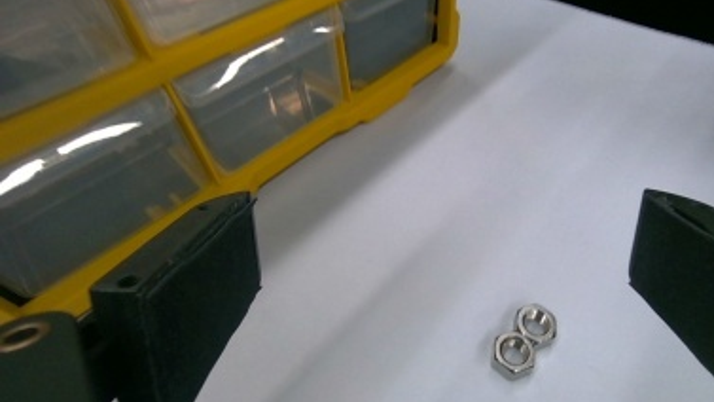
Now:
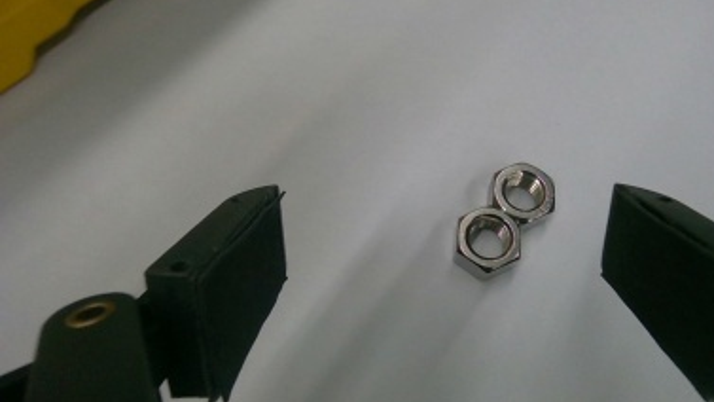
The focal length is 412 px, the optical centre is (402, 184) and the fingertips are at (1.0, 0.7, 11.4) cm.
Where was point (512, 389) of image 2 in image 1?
out of view
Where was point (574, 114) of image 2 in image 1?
[570, 273]
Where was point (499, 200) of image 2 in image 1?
[520, 327]
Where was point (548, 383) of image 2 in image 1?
out of view
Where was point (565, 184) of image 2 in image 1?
[564, 320]
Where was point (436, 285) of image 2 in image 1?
[479, 383]
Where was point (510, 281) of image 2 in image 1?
[528, 383]
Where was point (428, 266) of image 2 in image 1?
[474, 370]
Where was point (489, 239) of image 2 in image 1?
[515, 353]
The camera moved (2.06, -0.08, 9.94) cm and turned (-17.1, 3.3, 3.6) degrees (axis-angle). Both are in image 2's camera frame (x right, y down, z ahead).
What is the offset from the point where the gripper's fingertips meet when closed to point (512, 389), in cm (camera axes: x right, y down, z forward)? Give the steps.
In image 1: out of view, so can't triangulate
Depth by eye ≈ 12.4 cm
Right of the camera = (x − centre x) × depth / focal length = (512 − 402) × 12.4 / 412 = 3.3 cm
Down from the camera = (y − centre y) × depth / focal length = (389 − 184) × 12.4 / 412 = 6.2 cm
Offset = (right, down, depth) − fingertips = (3.3, 6.2, 12.4) − (1.0, 0.7, 11.4) = (2.3, 5.5, 1.0) cm
Would the fingertips close on that exact spot? no
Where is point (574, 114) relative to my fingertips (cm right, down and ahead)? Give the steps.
In image 1: (570, 273)
Lens distortion: small
Without the rotation = (570, 273) rotated by (17.1, -3.3, -3.6) degrees = (542, 139)
Shift in x = 542 − 574 = -32 px
Pixels from centre = 542 − 402 = 140 px
Depth = (focal length × move right − pixels from centre × move ahead) / shift = (412 × 2.06 − 140 × 9.94) / (-32) = (848.72 − 1391.6) / (-32) = -542.88 / (-32) = 17.0 cm
Right of the camera = (x − centre x) × depth / focal length = (574 − 402) × 17.0 / 412 = 7.1 cm
Down from the camera = (y − centre y) × depth / focal length = (114 − 184) × 17.0 / 412 = -2.9 cm
Offset = (right, down, depth) − fingertips = (7.1, -2.9, 17.0) − (1.0, 0.7, 11.4) = (6.1, -3.6, 5.6) cm
Would the fingertips close on that exact spot? no
